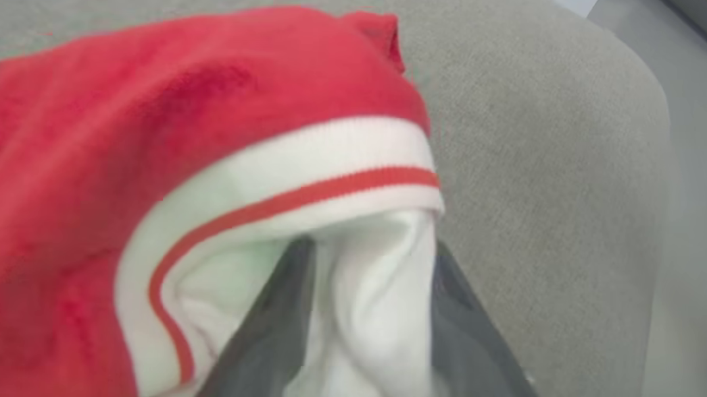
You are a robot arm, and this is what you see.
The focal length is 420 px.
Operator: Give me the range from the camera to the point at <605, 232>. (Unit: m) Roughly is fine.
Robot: 0.22 m
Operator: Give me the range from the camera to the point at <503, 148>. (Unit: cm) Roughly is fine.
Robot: 23 cm
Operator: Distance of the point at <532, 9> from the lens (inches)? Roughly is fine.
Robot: 14 in
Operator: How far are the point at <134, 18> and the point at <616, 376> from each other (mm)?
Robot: 281 mm
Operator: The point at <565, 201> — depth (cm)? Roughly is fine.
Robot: 22 cm
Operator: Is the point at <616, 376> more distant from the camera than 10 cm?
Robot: Yep
